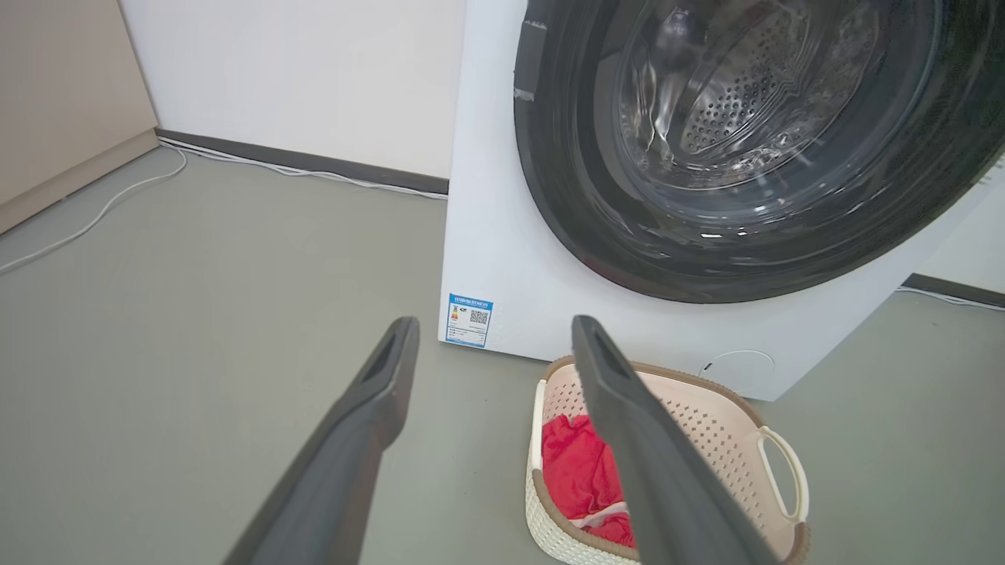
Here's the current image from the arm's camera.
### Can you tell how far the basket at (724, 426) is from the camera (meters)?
0.544m

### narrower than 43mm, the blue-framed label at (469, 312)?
No

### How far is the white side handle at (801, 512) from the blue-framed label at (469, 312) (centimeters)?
50.5cm

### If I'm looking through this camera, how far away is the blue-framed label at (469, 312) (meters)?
0.662m

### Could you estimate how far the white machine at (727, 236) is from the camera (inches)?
19.4in

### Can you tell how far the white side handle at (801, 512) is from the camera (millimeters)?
410mm

